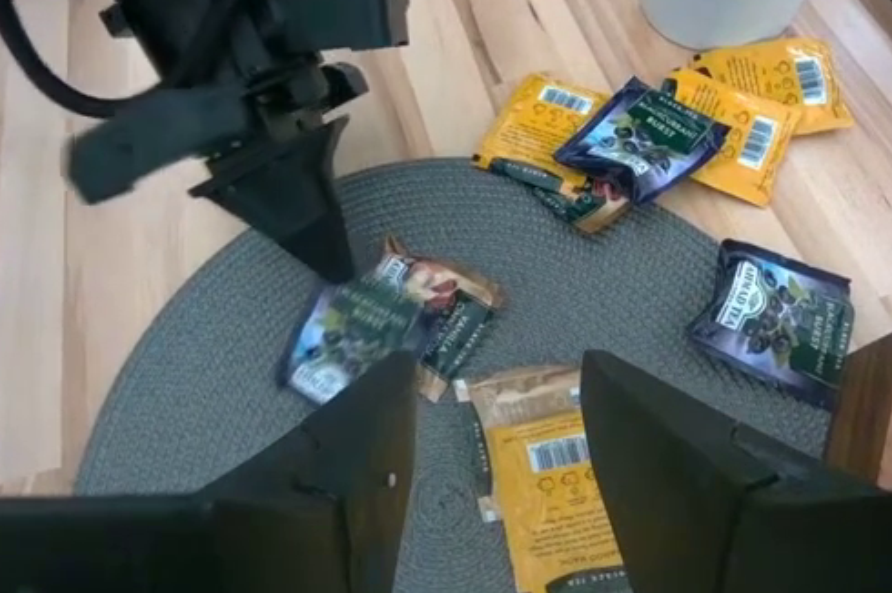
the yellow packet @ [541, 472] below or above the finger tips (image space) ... Below.
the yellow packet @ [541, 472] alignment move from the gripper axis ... 1.2 inches to the right and 4.6 inches down.
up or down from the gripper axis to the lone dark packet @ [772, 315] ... Down.
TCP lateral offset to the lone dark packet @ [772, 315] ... 5.4 inches to the right.
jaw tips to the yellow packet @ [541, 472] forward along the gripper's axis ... 4.5 inches.
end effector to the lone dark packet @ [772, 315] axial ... 5.8 inches.
